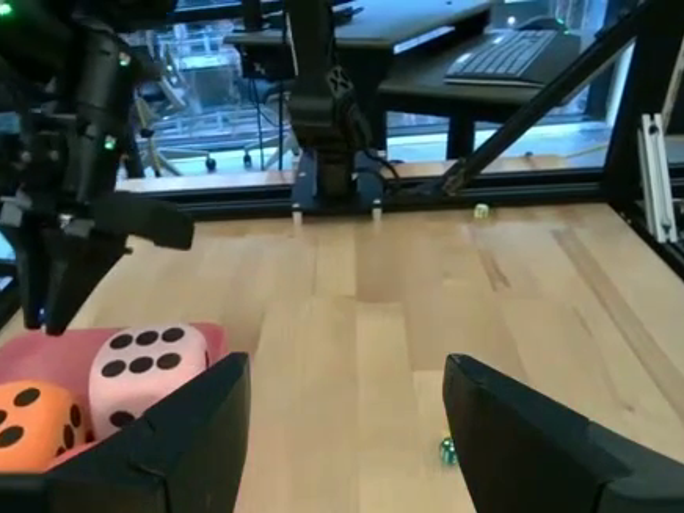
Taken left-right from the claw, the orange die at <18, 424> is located 184 mm to the left.
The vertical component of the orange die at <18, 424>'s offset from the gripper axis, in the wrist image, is 131 mm down.
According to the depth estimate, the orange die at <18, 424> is 313 mm from the camera.
